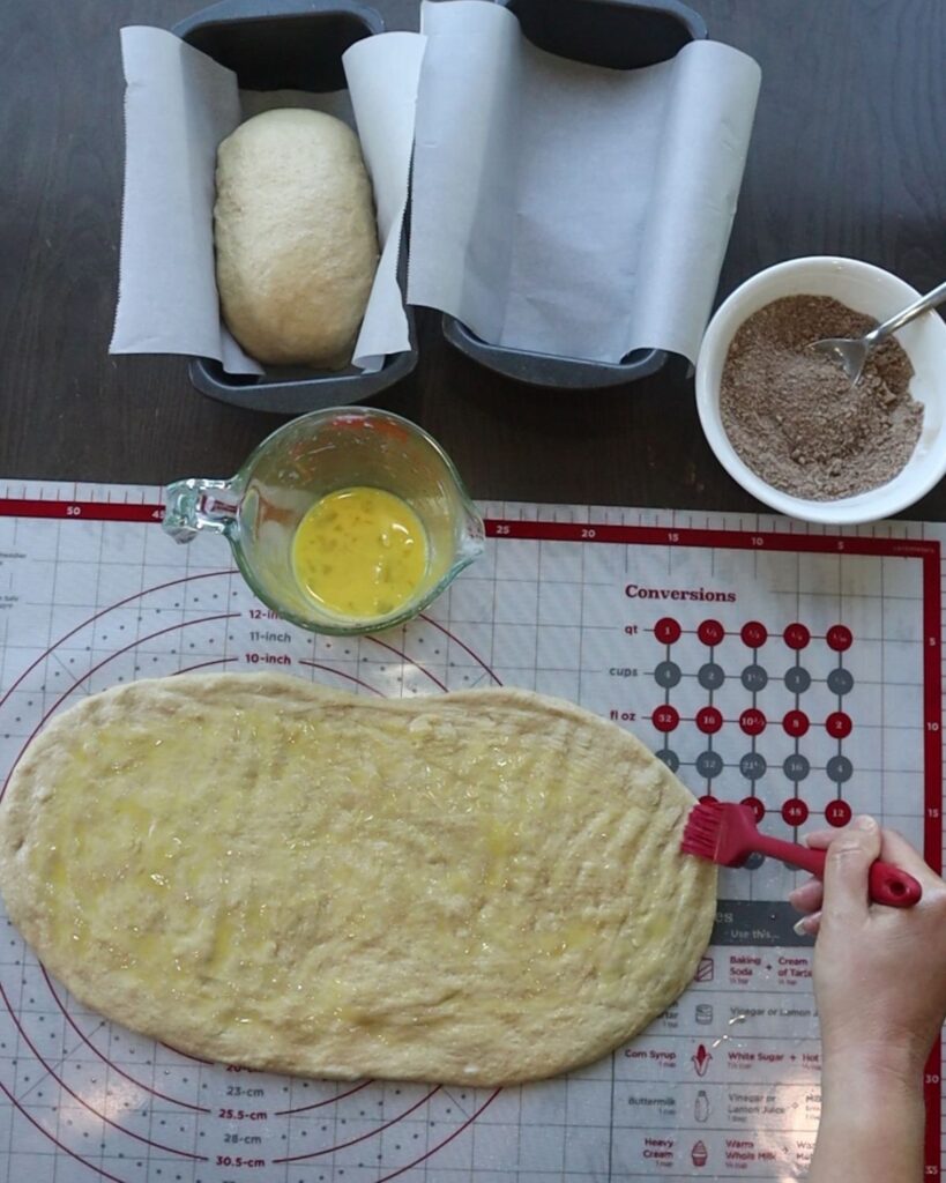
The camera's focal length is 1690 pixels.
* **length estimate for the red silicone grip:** 9.0 cm
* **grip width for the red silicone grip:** 2.0 cm
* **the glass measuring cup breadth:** 12.7 cm
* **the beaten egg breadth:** 7.8 cm
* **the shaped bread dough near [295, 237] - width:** 9.1 cm
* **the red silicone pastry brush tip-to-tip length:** 14.0 cm
